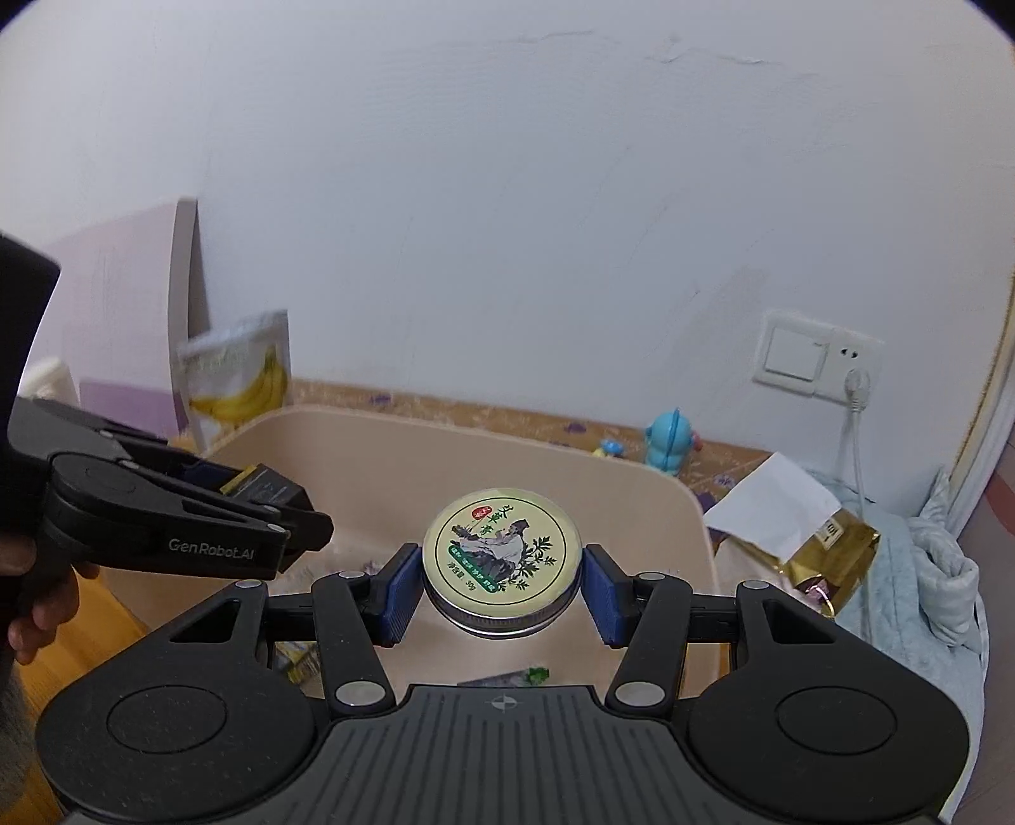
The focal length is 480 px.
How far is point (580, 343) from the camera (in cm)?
53.6
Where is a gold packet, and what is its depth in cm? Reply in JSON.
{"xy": [833, 560], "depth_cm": 27.7}
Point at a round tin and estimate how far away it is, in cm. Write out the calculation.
Location: (502, 554)
Endpoints: (424, 563), (580, 563)
Span in the image = 580 - 424 = 156 px
Real span ~ 4.2 cm
Depth = focal length * real span / span in the image = 480 * 4.2 / 156 = 12.9 cm
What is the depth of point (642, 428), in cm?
56.7
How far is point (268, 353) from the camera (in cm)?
42.4
